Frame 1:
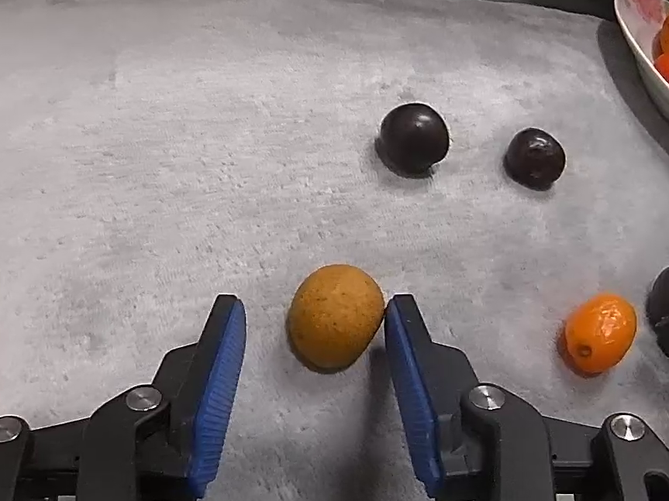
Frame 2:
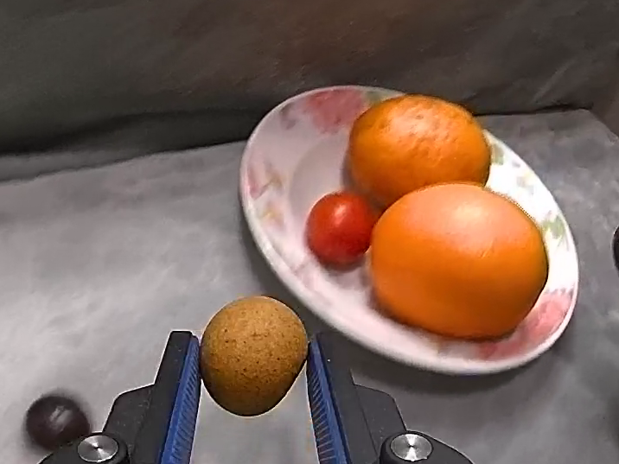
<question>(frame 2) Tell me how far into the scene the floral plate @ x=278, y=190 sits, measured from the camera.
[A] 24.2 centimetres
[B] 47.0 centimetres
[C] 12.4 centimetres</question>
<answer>A</answer>
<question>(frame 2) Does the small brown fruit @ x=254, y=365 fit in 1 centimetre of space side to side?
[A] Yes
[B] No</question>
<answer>B</answer>
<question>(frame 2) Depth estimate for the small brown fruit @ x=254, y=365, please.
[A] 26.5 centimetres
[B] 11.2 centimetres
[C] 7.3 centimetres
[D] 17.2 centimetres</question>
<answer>B</answer>
